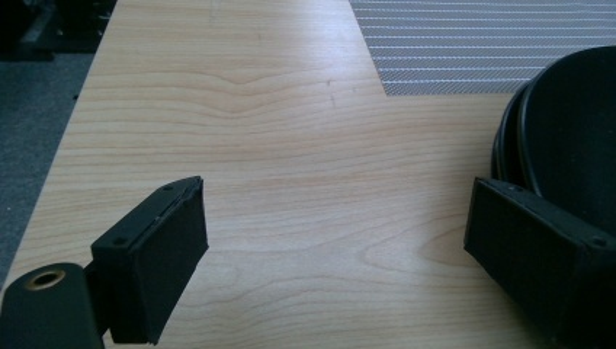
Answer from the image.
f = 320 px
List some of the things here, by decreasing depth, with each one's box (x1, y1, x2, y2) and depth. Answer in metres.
- gray striped placemat: [350, 0, 616, 96], 0.238 m
- black bowl: [517, 47, 616, 233], 0.147 m

